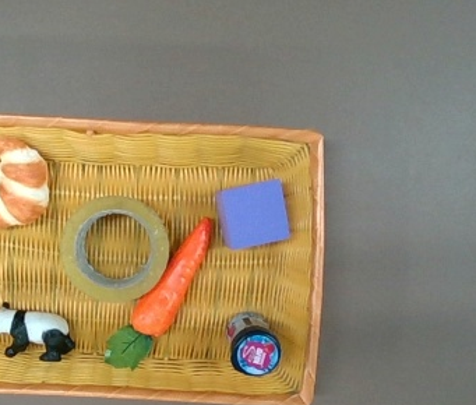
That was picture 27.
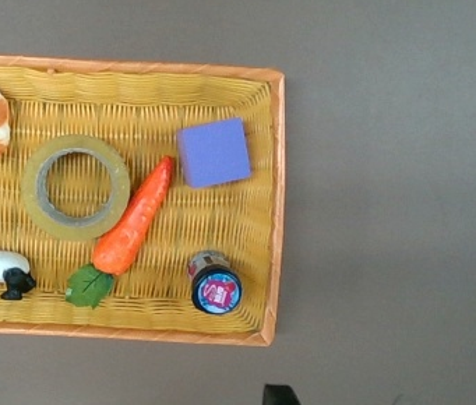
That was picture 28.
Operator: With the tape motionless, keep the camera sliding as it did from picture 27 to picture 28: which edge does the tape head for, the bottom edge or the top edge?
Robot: the top edge
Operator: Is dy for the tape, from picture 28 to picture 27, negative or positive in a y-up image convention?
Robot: negative
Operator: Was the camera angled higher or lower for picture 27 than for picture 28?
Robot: higher
